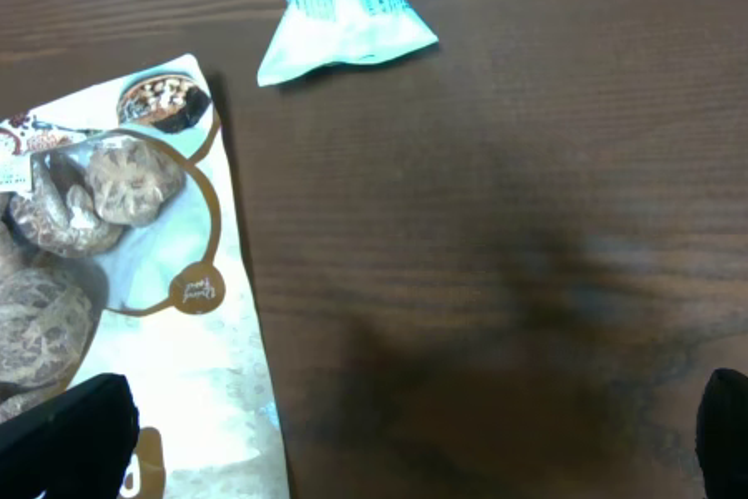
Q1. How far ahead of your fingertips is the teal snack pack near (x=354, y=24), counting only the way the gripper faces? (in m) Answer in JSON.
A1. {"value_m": 0.198}

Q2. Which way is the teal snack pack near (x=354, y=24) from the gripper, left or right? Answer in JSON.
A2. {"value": "left"}

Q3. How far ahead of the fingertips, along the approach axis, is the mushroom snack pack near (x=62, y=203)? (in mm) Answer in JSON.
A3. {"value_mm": 134}

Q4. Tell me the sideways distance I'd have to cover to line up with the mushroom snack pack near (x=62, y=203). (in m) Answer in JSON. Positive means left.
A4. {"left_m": 0.138}

